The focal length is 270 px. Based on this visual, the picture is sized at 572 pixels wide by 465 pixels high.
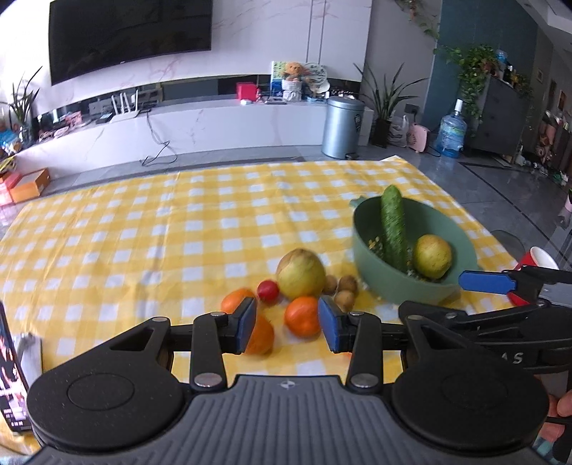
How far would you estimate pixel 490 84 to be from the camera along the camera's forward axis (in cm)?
172.9

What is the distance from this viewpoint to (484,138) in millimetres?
2156

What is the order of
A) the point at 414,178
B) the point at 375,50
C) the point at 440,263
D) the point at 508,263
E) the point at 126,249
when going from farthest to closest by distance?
the point at 375,50, the point at 414,178, the point at 508,263, the point at 126,249, the point at 440,263

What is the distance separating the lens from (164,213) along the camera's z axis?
0.464 metres

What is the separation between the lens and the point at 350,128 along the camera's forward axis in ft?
5.243

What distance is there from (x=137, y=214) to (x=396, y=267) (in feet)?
1.520

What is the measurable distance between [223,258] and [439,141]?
257.0cm

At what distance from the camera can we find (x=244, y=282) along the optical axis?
35.7 centimetres

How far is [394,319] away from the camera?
1.062 feet

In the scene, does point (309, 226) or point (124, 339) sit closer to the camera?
point (124, 339)

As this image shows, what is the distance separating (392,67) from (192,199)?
2.216 meters

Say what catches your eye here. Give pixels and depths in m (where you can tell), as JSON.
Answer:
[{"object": "phone", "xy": [11, 368]}, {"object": "yellow-green pear", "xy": [432, 256], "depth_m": 0.351}, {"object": "red mug", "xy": [536, 261]}, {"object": "small red fruit", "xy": [268, 290], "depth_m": 0.325}, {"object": "cucumber", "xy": [393, 225], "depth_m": 0.368}, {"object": "green colander bowl", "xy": [372, 275], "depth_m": 0.318}]

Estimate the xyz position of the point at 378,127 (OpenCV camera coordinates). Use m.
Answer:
(0.746, -0.909, 1.949)

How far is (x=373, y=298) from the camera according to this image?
1.148ft

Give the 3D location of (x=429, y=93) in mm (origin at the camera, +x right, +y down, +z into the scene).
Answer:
(1382, -1413, 2036)

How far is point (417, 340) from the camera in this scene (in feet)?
0.253

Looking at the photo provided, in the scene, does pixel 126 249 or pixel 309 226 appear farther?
pixel 309 226

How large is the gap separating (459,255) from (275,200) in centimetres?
35.0
